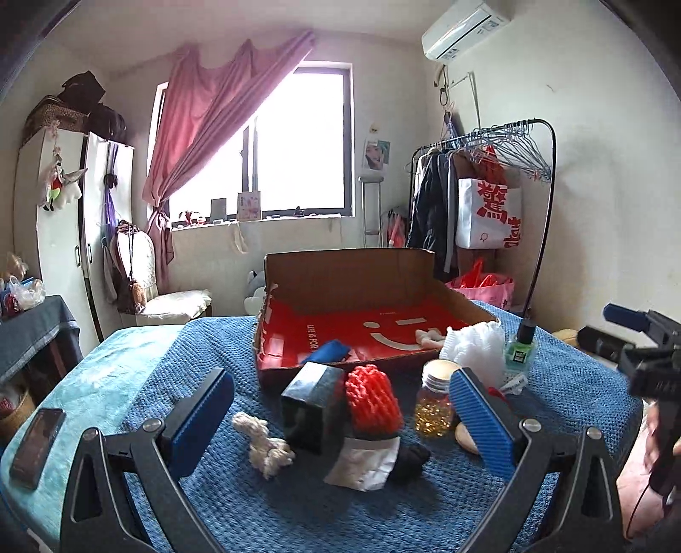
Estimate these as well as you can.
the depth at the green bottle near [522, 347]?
Close to 27.0 centimeters.
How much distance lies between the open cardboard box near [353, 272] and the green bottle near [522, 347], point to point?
Roughly 36.9 centimeters.
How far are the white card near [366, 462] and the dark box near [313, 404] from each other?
I'd say 7.2 centimeters.
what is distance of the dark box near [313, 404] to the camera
Roughly 20.7 centimeters.
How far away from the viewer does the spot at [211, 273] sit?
Somewhere near 185.8 centimeters.
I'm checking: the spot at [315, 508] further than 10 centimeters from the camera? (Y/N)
Y
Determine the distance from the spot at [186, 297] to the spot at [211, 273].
30.8 centimeters or so.
